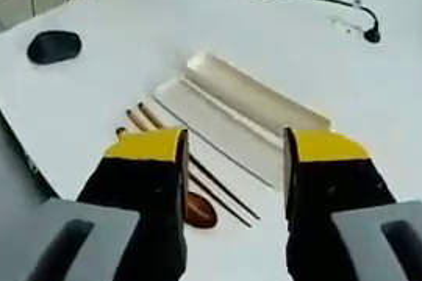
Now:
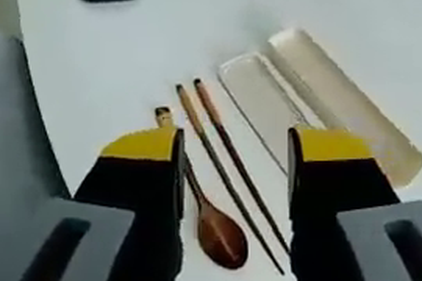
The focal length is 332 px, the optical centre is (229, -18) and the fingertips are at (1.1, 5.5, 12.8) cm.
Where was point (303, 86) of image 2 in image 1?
[221, 92]
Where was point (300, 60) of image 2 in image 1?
[214, 75]
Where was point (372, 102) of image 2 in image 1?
[278, 93]
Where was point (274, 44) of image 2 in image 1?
[192, 67]
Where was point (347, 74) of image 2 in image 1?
[252, 78]
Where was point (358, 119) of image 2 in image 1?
[271, 107]
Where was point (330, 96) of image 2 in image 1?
[244, 95]
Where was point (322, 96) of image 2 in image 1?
[238, 97]
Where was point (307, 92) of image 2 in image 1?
[225, 96]
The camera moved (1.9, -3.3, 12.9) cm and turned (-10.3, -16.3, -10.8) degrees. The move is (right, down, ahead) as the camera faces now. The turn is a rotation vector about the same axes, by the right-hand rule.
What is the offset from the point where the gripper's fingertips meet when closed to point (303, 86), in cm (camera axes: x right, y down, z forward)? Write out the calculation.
Same point in image 1: (221, 92)
Lens distortion: small
Corrected for the turn = (221, 92) rotated by (10.3, 16.3, 10.8) degrees = (300, 36)
Disparity in y = 36 - 86 = -50 px
Pixels from centre = 36 - (-18) = 54 px
Depth = (focal length × move down - pixels from centre × move ahead) / disparity = (332 × (-3.3) - 54 × 12.9) / (-50) = (-1095.6 - 696.6) / (-50) = -1792.2 / (-50) = 35.8 cm
Right of the camera ≈ 8.5 cm
Down from the camera ≈ 11.8 cm
Offset = (right, down, depth) - fingertips = (8.5, 11.8, 35.8) - (1.1, 5.5, 12.8) = (7.4, 6.3, 23.0) cm
Between the fingers? no
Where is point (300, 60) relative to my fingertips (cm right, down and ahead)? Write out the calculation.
Same point in image 1: (214, 75)
Lens distortion: small
Corrected for the turn = (214, 75) rotated by (10.3, 16.3, 10.8) degrees = (297, 19)
Disparity in y = 19 - 60 = -41 px
Pixels from centre = 19 - (-18) = 37 px
Depth = (focal length × move down - pixels from centre × move ahead) / disparity = (332 × (-3.3) - 37 × 12.9) / (-41) = (-1095.6 - 477.3) / (-41) = -1572.9 / (-41) = 38.4 cm
Right of the camera ≈ 8.6 cm
Down from the camera ≈ 9.4 cm
Offset = (right, down, depth) - fingertips = (8.6, 9.4, 38.4) - (1.1, 5.5, 12.8) = (7.5, 3.9, 25.6) cm
Between the fingers? no
